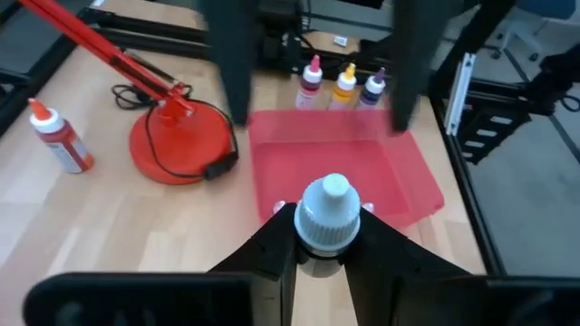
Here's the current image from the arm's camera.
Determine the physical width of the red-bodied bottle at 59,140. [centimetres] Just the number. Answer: 3.6
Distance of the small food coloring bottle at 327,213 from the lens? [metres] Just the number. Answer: 0.075
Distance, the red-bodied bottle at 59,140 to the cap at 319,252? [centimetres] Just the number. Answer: 39.6
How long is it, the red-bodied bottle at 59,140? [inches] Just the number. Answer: 4.5
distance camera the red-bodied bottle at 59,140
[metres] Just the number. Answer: 0.349
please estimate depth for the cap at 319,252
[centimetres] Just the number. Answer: 8.4
